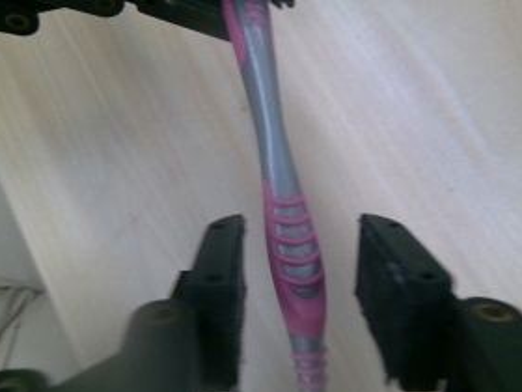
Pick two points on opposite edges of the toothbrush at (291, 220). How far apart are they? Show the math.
True size ~ 1.1 cm
Endpoints: (266, 225), (310, 217)
Size in pixels = sqrt((310 - 266)**2 + (225 - 217)**2) = 45 px
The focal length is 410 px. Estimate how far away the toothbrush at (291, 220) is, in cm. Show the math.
Depth = focal length * true size / size in pixels = 410 * 1.1 / 45 = 10.0 cm
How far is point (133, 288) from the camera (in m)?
0.215
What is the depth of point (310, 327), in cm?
10.3
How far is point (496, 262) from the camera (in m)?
0.167
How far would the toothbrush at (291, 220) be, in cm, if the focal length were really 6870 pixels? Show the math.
Depth = focal length * true size / size in pixels = 6870 * 1.1 / 45 = 167.9 cm
